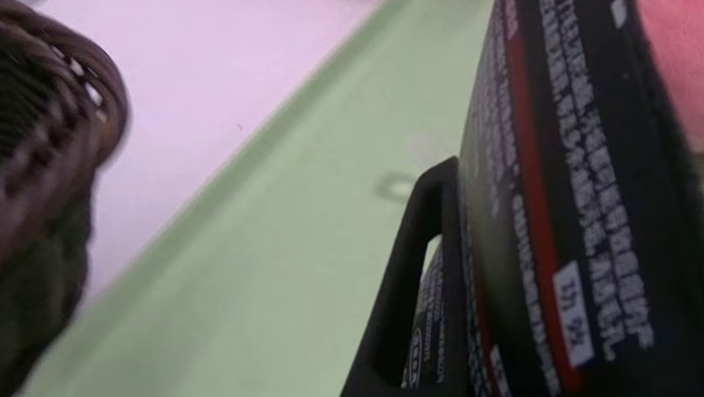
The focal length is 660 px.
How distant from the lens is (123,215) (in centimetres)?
29.2

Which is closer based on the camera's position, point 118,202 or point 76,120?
point 76,120

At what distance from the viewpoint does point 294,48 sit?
0.351m

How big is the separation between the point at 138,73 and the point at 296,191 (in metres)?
0.116

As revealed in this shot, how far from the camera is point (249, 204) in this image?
0.286 metres

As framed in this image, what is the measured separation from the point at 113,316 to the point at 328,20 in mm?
191

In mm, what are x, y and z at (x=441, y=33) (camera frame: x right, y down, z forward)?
(48, -87, 346)

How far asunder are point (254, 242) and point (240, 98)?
0.088 metres

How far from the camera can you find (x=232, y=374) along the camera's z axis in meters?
0.240

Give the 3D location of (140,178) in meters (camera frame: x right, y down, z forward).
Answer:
(-0.089, -0.008, 0.303)

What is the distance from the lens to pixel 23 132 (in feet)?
0.723

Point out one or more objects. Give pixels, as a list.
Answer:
- black tube [573,194]

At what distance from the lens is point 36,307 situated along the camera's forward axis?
216mm

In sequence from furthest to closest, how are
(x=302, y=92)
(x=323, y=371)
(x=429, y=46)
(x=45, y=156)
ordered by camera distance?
(x=429, y=46), (x=302, y=92), (x=323, y=371), (x=45, y=156)

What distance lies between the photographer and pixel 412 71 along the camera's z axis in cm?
32.9

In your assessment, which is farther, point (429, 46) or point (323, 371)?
point (429, 46)

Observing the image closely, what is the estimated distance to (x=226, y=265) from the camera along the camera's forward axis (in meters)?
0.269

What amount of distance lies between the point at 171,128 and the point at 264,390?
14.1 centimetres
